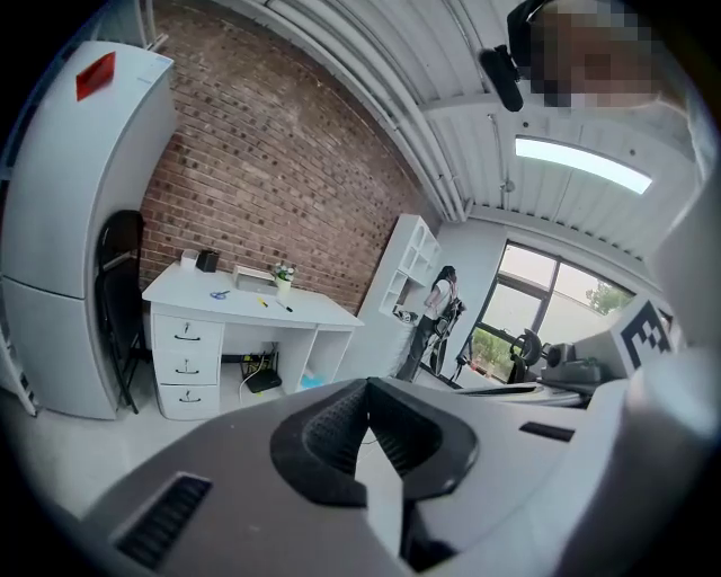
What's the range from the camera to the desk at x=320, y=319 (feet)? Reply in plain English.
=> 3.1 ft.
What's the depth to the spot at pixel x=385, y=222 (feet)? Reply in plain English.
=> 6.2 ft.
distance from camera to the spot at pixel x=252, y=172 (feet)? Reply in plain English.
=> Its depth is about 2.9 ft.
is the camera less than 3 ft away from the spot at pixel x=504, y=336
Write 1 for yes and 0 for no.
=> 0
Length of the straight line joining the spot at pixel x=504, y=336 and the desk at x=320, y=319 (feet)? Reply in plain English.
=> Around 9.2 ft.
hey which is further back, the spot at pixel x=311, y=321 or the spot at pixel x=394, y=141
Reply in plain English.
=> The spot at pixel x=394, y=141 is the farther one.
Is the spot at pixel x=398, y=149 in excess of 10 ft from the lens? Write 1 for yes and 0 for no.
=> 0
